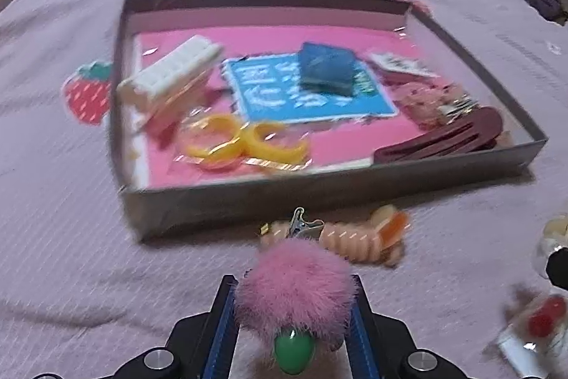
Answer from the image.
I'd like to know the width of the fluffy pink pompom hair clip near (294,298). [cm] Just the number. 3.2
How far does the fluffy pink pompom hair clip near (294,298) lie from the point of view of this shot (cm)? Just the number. 9.8
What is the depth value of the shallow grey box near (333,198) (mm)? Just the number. 206
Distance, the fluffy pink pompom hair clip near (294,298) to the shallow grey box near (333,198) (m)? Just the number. 0.113
